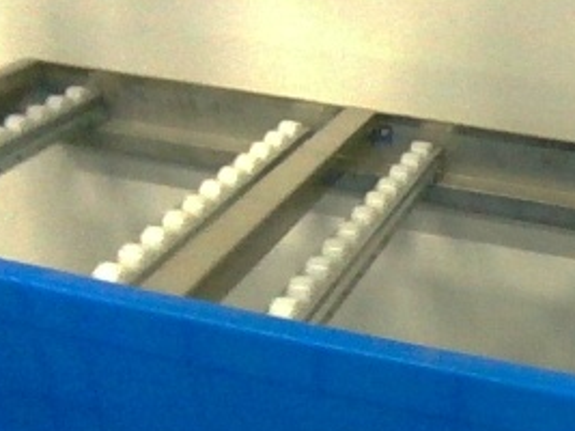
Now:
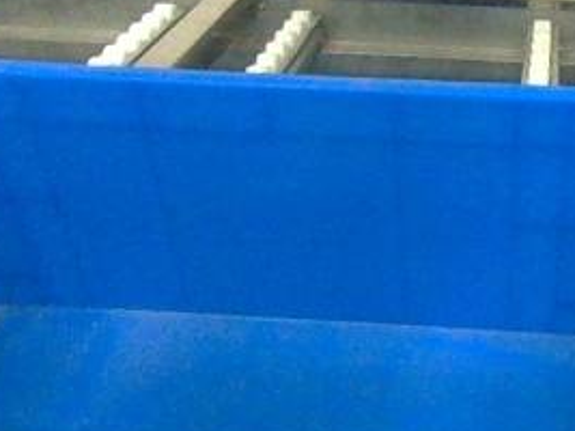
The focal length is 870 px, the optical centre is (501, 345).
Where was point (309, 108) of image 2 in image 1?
[364, 373]
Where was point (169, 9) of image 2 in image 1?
[293, 127]
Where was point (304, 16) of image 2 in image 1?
[424, 148]
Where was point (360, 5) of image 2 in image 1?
[483, 142]
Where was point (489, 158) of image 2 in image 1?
out of view
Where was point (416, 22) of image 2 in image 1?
[538, 165]
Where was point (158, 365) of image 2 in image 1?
out of view
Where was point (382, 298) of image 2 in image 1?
out of view
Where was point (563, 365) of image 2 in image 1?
out of view
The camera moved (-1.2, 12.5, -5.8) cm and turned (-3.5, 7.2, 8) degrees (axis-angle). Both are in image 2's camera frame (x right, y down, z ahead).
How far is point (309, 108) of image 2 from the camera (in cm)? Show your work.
Match in image 1: (364, 373)
Lens distortion: small
Corrected for the turn = (364, 373) rotated by (3.5, -7.2, -8) degrees = (251, 347)
Parallax in y = 347 − 108 = 239 px
Pixels from centre = 347 − 345 = 2 px
Depth = (focal length × move down − pixels from centre × move ahead) / parallax = (870 × 12.5 − 2 × (-5.8)) / 239 = (10875 − (-11.6)) / 239 = 10886.6 / 239 = 45.6 cm
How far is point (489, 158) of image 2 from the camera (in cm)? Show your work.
Match in image 1: out of view, so can't triangulate
Depth by eye ≈ 46.3 cm
